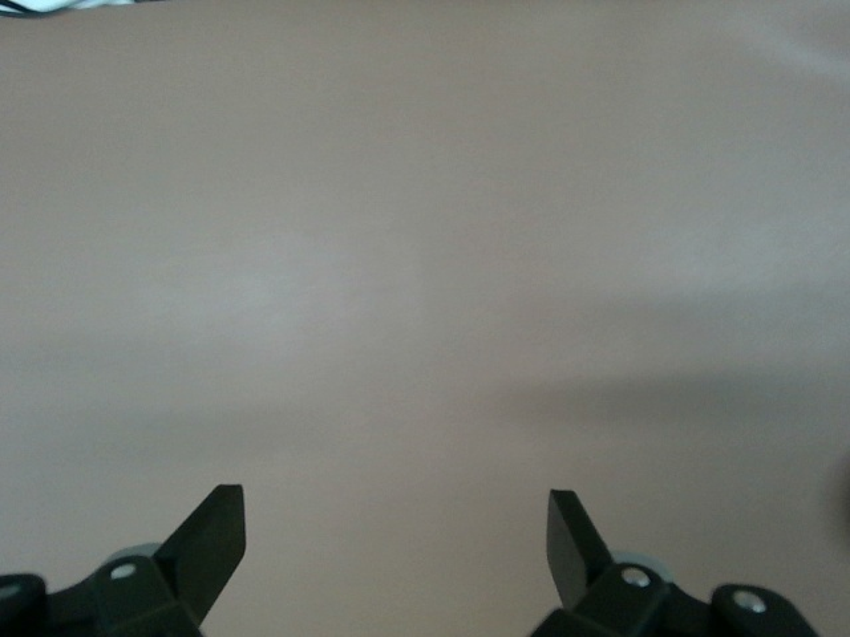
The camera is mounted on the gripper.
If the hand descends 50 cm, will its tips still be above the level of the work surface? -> no
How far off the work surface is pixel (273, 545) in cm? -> 0.0 cm
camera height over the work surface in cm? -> 44.9 cm
